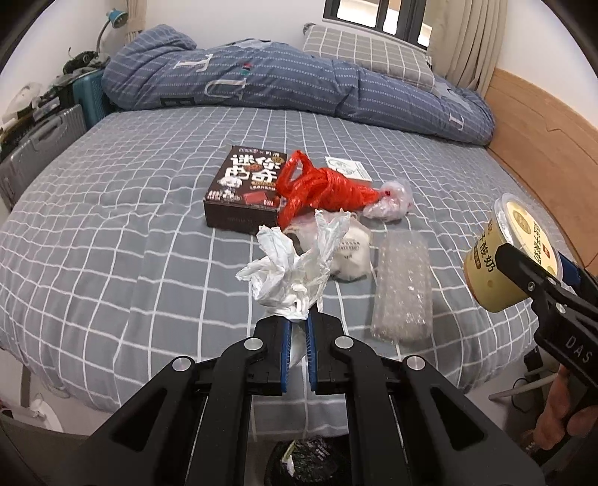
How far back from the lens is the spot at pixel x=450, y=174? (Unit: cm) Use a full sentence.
The spot at pixel x=450, y=174 lies at roughly 55.7 centimeters from the camera.
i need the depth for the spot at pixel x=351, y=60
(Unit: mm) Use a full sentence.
In camera coordinates, the spot at pixel x=351, y=60 has a depth of 697 millimeters.
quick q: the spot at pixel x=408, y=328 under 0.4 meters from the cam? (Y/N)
Y
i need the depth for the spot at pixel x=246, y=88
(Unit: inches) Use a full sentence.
Looking through the camera, the spot at pixel x=246, y=88 is about 24.9 inches away.
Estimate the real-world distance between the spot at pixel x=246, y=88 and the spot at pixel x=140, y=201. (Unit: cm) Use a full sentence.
The vector from the spot at pixel x=246, y=88 to the spot at pixel x=140, y=201 has a length of 57.8 centimeters.
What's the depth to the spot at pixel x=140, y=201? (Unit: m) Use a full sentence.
The spot at pixel x=140, y=201 is at a depth of 0.298 meters.
